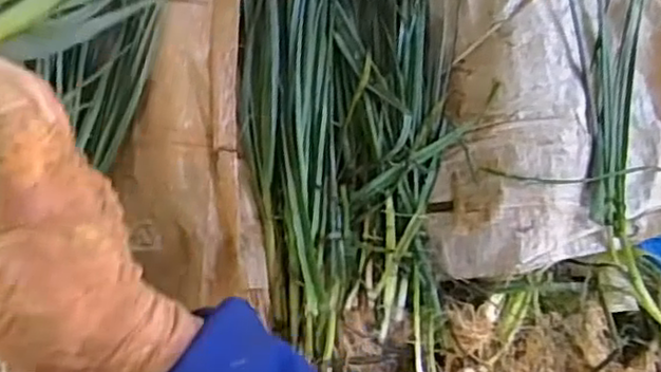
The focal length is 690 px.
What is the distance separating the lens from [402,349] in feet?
2.666

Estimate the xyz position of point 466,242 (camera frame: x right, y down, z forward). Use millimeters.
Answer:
(158, 66, 795)

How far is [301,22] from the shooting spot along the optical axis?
35.69 inches

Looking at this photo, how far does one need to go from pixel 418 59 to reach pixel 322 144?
0.167 meters

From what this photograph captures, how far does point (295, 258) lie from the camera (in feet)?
2.625

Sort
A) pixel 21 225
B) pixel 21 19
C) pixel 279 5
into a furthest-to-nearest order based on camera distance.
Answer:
pixel 279 5, pixel 21 19, pixel 21 225

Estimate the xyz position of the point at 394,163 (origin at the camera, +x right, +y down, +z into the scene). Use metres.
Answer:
(0.076, -0.027, 0.812)

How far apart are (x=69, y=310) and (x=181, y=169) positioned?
0.570 metres

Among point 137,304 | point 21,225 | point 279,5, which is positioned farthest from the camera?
point 279,5

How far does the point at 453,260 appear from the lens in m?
0.799

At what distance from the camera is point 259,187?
835 millimetres

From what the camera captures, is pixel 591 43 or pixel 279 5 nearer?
pixel 591 43

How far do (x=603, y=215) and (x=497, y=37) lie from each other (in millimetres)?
256

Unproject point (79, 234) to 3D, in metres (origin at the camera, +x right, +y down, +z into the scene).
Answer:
(-0.100, 0.019, 0.290)

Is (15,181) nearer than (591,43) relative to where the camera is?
Yes

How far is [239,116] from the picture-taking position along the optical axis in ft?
2.868

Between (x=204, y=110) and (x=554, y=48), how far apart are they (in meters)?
0.444

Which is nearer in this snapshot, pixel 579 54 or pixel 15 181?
pixel 15 181

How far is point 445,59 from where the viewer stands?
86.5cm

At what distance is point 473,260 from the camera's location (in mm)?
785

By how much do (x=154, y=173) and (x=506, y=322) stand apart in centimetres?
44.6

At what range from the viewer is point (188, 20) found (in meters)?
0.942

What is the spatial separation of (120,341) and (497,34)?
2.218ft
